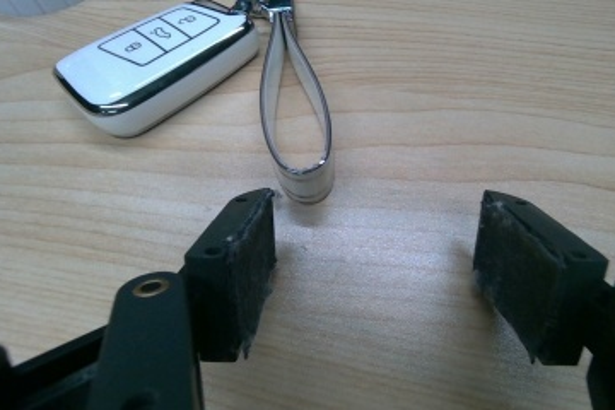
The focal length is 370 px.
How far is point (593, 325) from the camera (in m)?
0.064
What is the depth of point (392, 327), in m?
0.099
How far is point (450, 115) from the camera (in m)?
0.136
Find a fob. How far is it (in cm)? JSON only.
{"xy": [142, 72], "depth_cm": 12.3}
